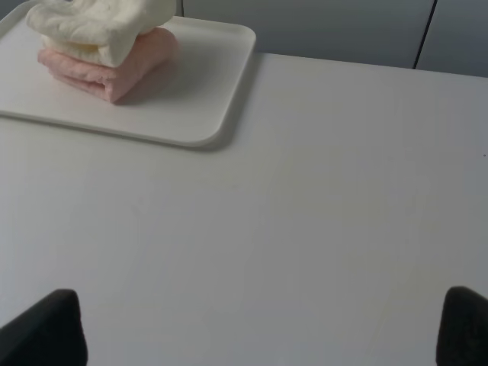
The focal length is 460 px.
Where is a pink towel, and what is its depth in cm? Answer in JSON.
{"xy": [155, 47], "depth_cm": 56.4}
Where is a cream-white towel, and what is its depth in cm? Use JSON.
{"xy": [92, 30], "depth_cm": 49.8}
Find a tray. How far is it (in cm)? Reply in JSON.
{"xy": [178, 106], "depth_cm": 54.8}
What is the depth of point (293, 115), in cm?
53.8
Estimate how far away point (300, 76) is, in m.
0.59
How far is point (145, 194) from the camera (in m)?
0.46
